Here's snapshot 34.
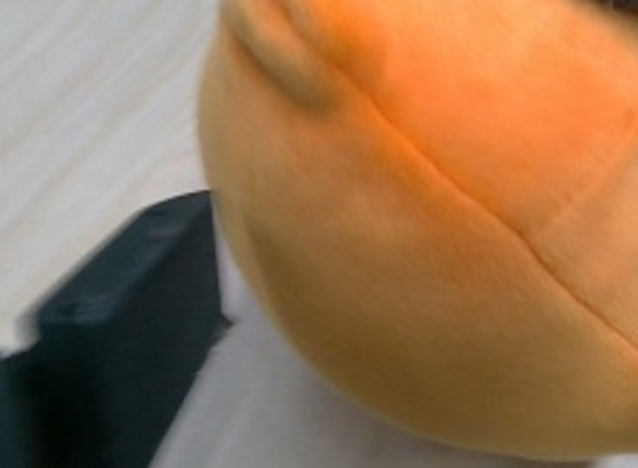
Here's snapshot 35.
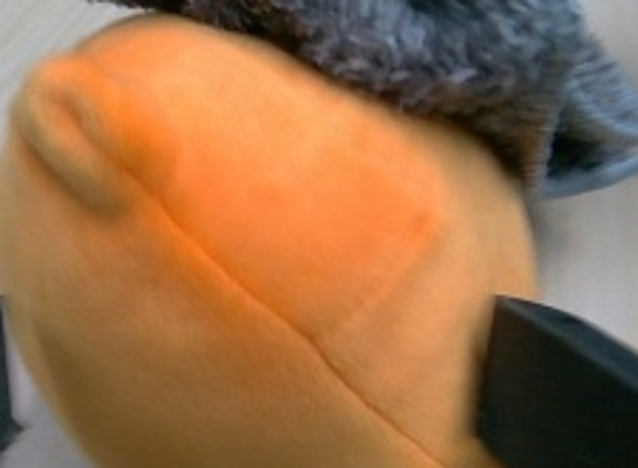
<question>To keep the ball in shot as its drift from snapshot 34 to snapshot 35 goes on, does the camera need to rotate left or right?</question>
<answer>left</answer>
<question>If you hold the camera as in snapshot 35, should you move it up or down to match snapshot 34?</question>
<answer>down</answer>
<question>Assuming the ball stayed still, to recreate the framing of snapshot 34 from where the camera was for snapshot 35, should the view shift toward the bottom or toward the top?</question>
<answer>toward the bottom</answer>
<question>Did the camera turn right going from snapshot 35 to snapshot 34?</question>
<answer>no</answer>
